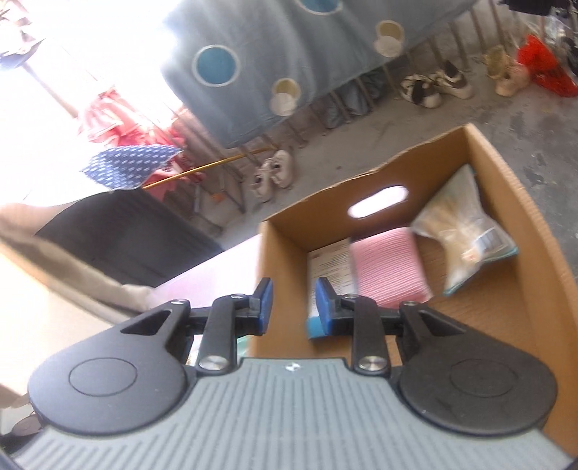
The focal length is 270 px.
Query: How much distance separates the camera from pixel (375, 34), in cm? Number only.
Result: 82.7
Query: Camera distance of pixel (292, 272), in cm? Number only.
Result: 36.8
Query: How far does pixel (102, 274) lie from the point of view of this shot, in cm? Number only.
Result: 63.0
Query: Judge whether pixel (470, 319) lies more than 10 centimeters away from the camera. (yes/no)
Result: yes
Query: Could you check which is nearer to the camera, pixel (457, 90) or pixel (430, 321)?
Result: pixel (430, 321)
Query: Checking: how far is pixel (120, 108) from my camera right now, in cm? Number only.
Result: 132.9
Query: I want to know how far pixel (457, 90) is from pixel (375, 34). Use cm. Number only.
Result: 40.8
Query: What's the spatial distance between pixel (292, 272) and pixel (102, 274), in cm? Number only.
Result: 61.6
